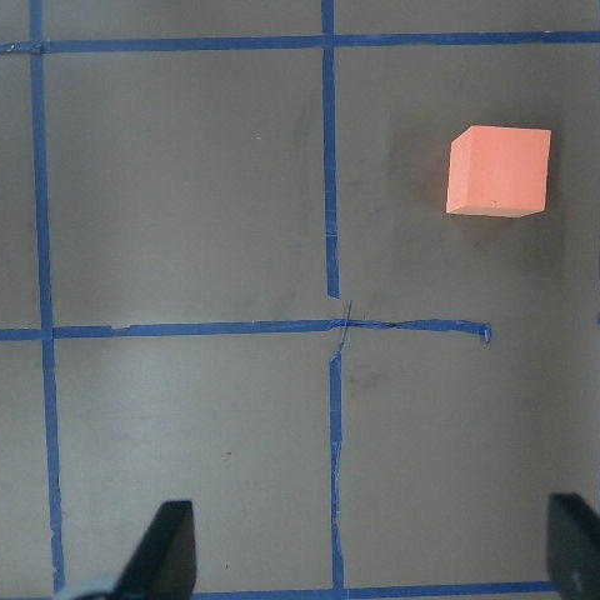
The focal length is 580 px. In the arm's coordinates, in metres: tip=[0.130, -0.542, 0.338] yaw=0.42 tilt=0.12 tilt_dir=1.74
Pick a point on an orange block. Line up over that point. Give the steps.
Orange block: pixel (498, 163)
Going straight down, the gripper lands at: (330, 372)
Gap right in the picture ~ 0.126 m
Gap up in the picture ~ 0.160 m
Picture right, in the arm's axes = (cos(yaw), sin(yaw)) = (cos(0.42), sin(0.42)) = (0.913, 0.408)
Picture up, in the arm's axes = (-sin(yaw), cos(yaw)) = (-0.408, 0.913)
Move = gap right * picture right + gap up * picture up = 0.126 * (0.913, 0.408) + 0.160 * (-0.408, 0.913) = (0.050, 0.197) m
New position = tip + move = (0.130, -0.542) + (0.050, 0.197) = (0.180, -0.345) m
Distance to move = sqrt(0.050**2 + 0.197**2) = 0.203 m
Lined up before moving (within 0.02 m)? 0.203 >= 0.02, so no
